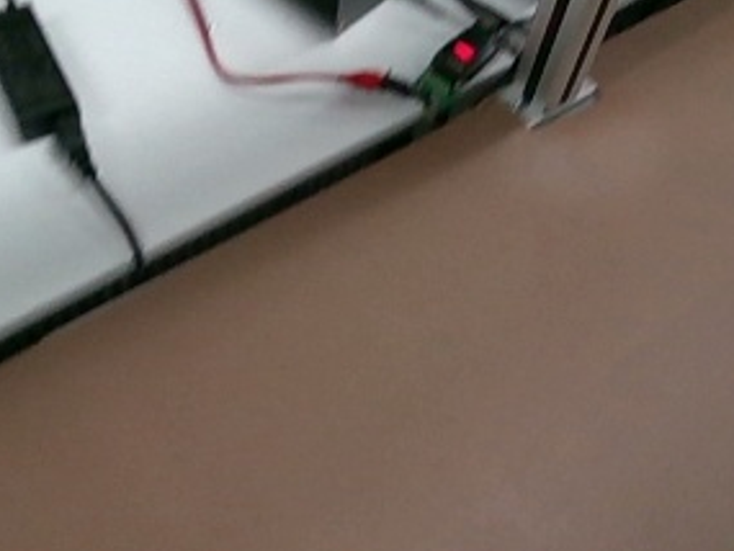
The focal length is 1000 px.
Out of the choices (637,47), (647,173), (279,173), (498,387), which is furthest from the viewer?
(637,47)

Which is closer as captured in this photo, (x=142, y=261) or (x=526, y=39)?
(x=142, y=261)

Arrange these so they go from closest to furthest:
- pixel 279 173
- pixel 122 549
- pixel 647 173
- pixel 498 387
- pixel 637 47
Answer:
pixel 122 549 → pixel 498 387 → pixel 279 173 → pixel 647 173 → pixel 637 47

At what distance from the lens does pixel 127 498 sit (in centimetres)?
58.4

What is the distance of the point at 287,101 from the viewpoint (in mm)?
746

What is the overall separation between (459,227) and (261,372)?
0.601 feet

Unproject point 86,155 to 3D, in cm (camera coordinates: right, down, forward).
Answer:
(-19.1, -8.1, 67.8)

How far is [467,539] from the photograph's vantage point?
597 mm

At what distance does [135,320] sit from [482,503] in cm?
25.1

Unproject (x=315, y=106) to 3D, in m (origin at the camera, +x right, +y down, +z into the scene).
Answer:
(-0.039, -0.125, 0.747)

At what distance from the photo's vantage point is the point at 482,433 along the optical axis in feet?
2.083

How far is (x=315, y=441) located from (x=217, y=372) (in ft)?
0.255

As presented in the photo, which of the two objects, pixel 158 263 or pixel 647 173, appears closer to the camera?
pixel 158 263

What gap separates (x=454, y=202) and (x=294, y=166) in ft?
0.388

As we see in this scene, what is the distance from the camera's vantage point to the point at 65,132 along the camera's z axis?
2.243ft

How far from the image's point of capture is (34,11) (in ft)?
2.502

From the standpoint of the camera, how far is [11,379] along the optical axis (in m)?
0.615

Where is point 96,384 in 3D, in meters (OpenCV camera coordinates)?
(-0.170, 0.069, 0.620)

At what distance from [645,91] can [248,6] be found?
325 millimetres

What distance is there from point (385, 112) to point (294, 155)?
81 mm

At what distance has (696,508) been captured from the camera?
2.052ft

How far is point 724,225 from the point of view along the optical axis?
75.0cm

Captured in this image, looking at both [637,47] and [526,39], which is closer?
[526,39]
